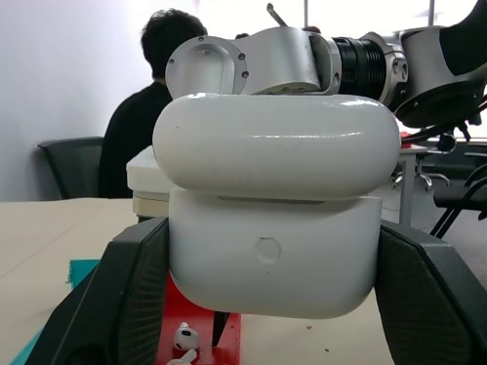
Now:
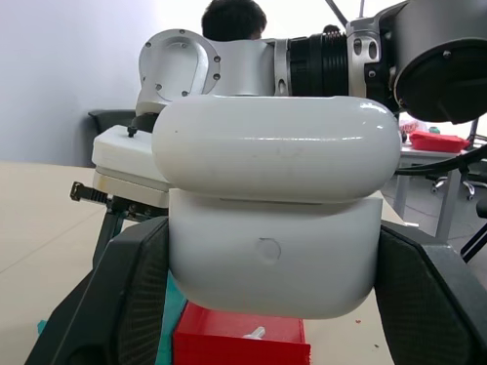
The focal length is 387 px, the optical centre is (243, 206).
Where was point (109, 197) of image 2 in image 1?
moved
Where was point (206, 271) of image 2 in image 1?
moved
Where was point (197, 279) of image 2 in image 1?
on the gripper
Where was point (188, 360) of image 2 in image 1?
out of view
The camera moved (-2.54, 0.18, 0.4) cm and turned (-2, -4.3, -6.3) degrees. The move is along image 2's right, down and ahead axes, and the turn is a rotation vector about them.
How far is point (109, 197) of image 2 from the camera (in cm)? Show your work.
Same point in image 1: it moved, so can't triangulate
Depth by eye ≈ 19.9 cm
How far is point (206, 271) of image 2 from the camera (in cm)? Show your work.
Same point in image 1: it moved, so can't triangulate
Depth by eye ≈ 9.1 cm
